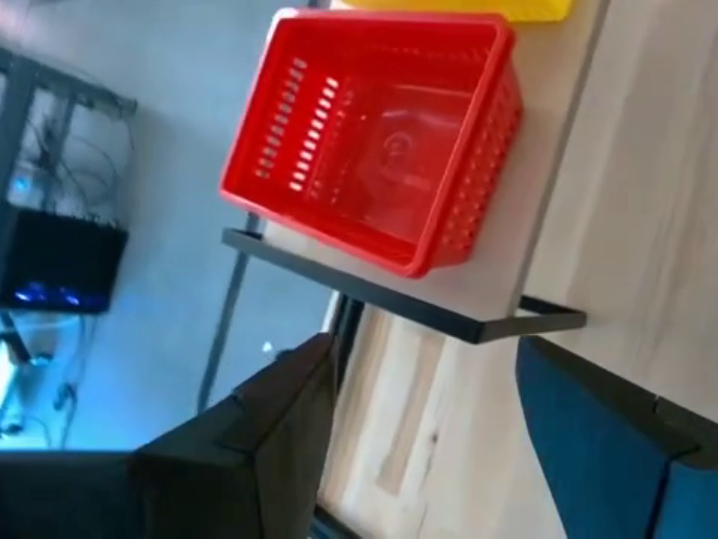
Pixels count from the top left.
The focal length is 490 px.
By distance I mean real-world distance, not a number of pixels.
Work out how far pixel column 36, row 286 is from pixel column 0, row 65. No need to be exact. Reply in plain English.
Answer:
Straight line: 1.4m.
Work out how far pixel column 172, row 270 is from pixel column 23, row 181. No need to be exact. Reply in plain English.
Answer:
Straight line: 1.2m.
Work out how far pixel column 157, row 84 is from pixel column 449, row 452. No need to be exact. Reply in plain English.
Answer:
Straight line: 2.7m.
How much distance separates the camera from pixel column 0, row 65? No need to be exact. Reply in plain English.
Answer:
I'd estimate 2.9m.
Could you estimate how far pixel column 172, row 270 is from the camera? No need to be exact. Reply in plain English.
Answer:
That's 2.3m.
